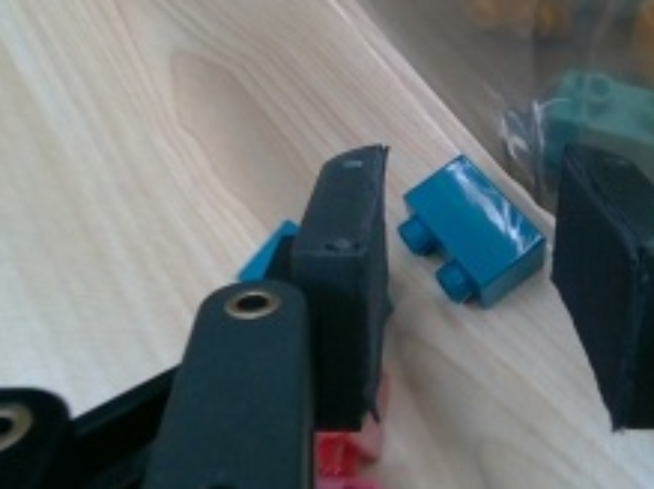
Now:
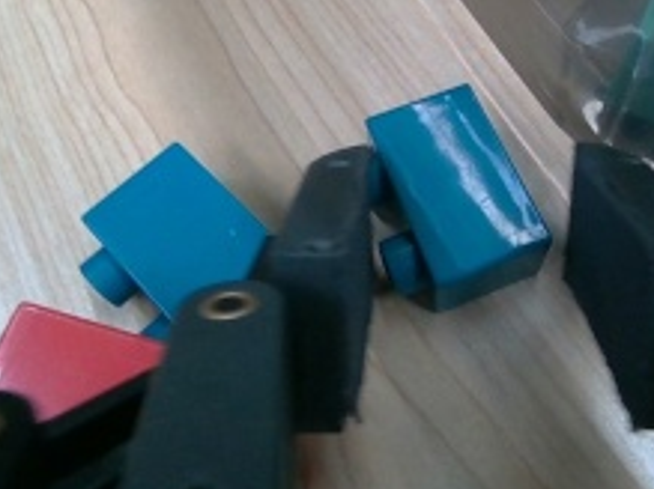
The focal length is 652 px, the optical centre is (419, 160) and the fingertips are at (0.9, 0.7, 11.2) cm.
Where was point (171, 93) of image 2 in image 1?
[264, 188]
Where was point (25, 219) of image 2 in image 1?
[182, 289]
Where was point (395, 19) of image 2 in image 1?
[411, 111]
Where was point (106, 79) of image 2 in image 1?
[216, 184]
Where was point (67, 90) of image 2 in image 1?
[191, 197]
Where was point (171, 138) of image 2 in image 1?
[274, 219]
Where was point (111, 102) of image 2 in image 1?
[224, 201]
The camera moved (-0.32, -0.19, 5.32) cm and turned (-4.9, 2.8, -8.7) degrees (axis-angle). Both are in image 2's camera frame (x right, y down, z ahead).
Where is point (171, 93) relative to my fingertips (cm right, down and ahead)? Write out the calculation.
In image 1: (264, 188)
Lens distortion: small
With the camera's turn undone = (264, 188) rotated by (4.9, -2.8, 8.7) degrees = (232, 106)
Parallax in x = 232 - 171 = 61 px
Pixels from centre = 232 - 419 = -187 px
Depth = (focal length · move right - pixels from centre · move ahead) / parallax = (652 · (-0.32) - (-187) · 5.32) / 61 = (-208.64 - (-994.84)) / 61 = 786.2 / 61 = 12.9 cm
Right of the camera = (x - centre x) · depth / focal length = (171 - 419) · 12.9 / 652 = -4.9 cm
Down from the camera = (y - centre y) · depth / focal length = (93 - 160) · 12.9 / 652 = -1.3 cm
From the fingertips = (right, down, depth) - fingertips = (-4.9, -1.3, 12.9) - (0.9, 0.7, 11.2) = (-5.8, -2.0, 1.7) cm
Between the fingers? no
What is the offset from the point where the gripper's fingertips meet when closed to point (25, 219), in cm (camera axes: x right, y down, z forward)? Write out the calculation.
In image 1: (182, 289)
Lens distortion: small
With the camera's turn undone = (182, 289) rotated by (4.9, -2.8, 8.7) degrees = (135, 194)
Parallax in x = 135 - 25 = 110 px
Pixels from centre = 135 - 419 = -284 px
Depth = (focal length · move right - pixels from centre · move ahead) / parallax = (652 · (-0.32) - (-284) · 5.32) / 110 = (-208.64 - (-1510.88)) / 110 = 1302.24 / 110 = 11.8 cm
Right of the camera = (x - centre x) · depth / focal length = (25 - 419) · 11.8 / 652 = -7.1 cm
Down from the camera = (y - centre y) · depth / focal length = (219 - 160) · 11.8 / 652 = 1.1 cm
From the fingertips = (right, down, depth) - fingertips = (-7.1, 1.1, 11.8) - (0.9, 0.7, 11.2) = (-8.0, 0.4, 0.6) cm
Between the fingers? no
